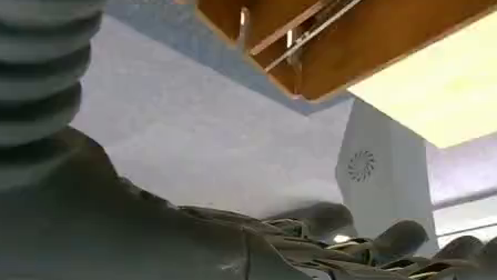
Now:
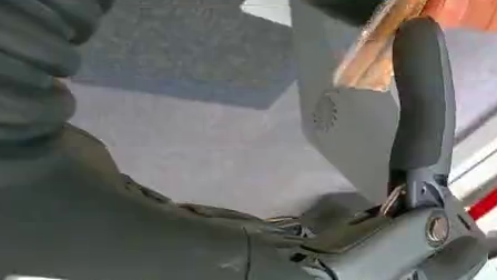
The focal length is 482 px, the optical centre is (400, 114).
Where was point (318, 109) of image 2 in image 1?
[357, 158]
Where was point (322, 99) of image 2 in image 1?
[365, 148]
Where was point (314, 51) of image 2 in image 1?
hidden
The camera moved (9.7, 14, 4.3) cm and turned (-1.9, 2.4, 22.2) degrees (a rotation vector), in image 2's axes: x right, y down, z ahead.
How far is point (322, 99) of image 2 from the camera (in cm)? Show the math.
In image 1: (365, 148)
Lens distortion: small
With the camera's turn undone = (365, 148) rotated by (1.9, -2.4, -22.2) degrees = (358, 147)
Disparity in y = 147 − 99 = 48 px
Pixels from centre = 147 − 114 = 33 px
Depth = (focal length × move down − pixels from centre × move ahead) / disparity = (482 × 14 − 33 × 4.3) / 48 = (6748 − 141.9) / 48 = 6606.1 / 48 = 137.6 cm
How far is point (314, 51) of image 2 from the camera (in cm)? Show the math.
In image 1: hidden, so can't triangulate
Depth by eye ≈ 144.5 cm
